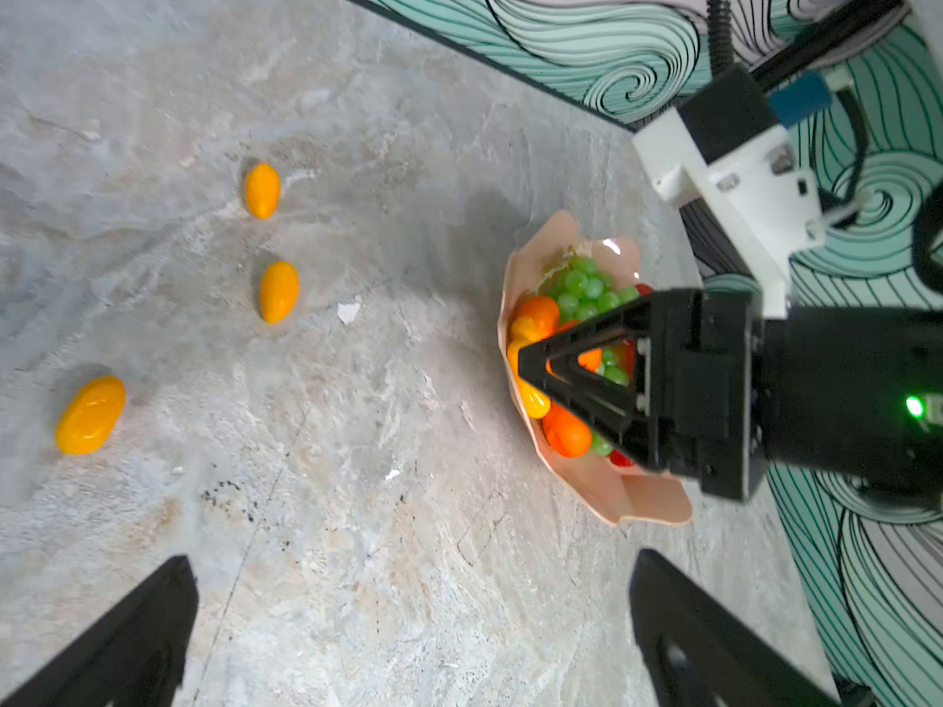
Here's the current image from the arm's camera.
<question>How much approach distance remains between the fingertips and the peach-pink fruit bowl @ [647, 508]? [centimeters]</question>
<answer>About 18.7 centimetres, forward only.</answer>
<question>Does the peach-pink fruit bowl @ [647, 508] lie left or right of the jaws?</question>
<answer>Going by the photo, right.</answer>
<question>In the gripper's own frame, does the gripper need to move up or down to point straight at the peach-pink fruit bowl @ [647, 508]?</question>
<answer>You'd move down.</answer>
